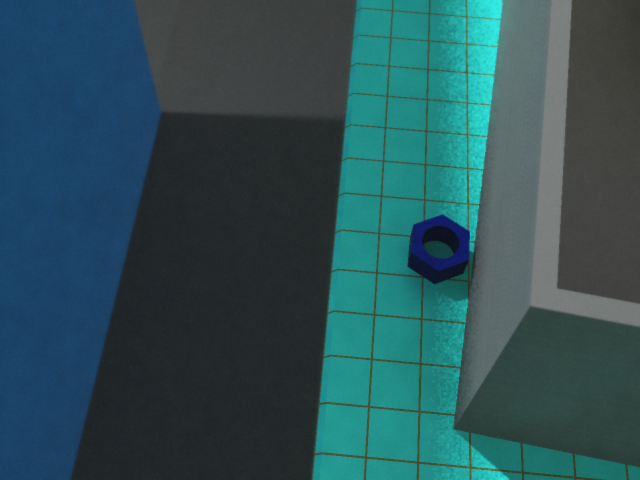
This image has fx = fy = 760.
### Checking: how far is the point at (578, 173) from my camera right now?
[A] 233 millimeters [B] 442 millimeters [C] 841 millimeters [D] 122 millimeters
[A]

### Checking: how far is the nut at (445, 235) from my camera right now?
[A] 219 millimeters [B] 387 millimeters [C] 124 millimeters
[A]

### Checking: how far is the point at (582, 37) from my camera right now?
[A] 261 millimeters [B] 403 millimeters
[A]

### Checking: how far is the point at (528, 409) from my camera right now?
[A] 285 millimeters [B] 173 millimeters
[B]

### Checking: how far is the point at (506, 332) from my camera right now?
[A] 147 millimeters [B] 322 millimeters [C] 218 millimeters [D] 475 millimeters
[A]

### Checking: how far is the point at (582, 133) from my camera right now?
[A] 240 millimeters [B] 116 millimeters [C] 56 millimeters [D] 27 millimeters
[A]

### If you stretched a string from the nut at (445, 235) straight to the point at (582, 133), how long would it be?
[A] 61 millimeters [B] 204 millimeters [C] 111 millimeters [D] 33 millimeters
[A]

